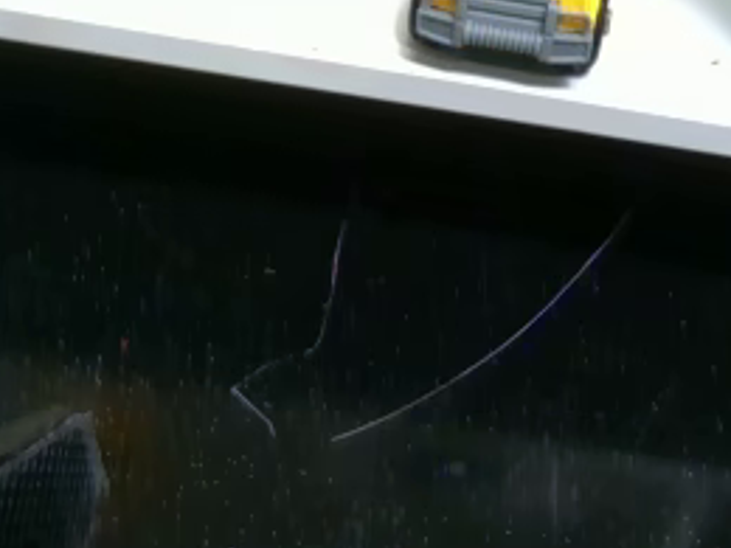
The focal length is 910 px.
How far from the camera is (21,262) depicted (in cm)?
35.3

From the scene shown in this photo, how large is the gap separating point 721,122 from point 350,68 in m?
0.119

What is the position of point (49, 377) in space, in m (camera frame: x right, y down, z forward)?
(-0.100, 0.033, 0.310)

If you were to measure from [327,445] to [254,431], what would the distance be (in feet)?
0.077

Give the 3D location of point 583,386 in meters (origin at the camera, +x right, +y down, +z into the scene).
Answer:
(0.077, 0.039, 0.317)

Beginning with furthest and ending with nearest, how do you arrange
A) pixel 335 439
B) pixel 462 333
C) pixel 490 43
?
pixel 462 333 → pixel 335 439 → pixel 490 43

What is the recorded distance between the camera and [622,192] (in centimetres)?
40.9

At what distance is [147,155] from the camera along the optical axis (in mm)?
412

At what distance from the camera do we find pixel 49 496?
97 mm

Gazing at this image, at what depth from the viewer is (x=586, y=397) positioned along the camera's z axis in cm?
31.2

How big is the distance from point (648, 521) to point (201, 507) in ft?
0.434

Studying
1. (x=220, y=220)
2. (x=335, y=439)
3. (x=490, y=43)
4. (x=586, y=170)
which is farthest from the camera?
(x=586, y=170)

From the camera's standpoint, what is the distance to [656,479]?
287 millimetres

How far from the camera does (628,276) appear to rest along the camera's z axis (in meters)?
0.364

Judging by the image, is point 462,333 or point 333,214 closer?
point 462,333

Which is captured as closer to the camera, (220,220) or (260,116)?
(220,220)

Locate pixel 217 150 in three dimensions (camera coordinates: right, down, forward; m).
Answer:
(-0.065, -0.056, 0.417)

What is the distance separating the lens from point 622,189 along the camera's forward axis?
40.9 centimetres

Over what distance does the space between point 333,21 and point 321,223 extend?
0.317 ft

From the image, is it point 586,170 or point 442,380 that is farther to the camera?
point 586,170

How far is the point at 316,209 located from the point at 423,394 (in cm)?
11.0

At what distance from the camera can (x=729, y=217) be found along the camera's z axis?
39.8 cm

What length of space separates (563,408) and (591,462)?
0.023 m
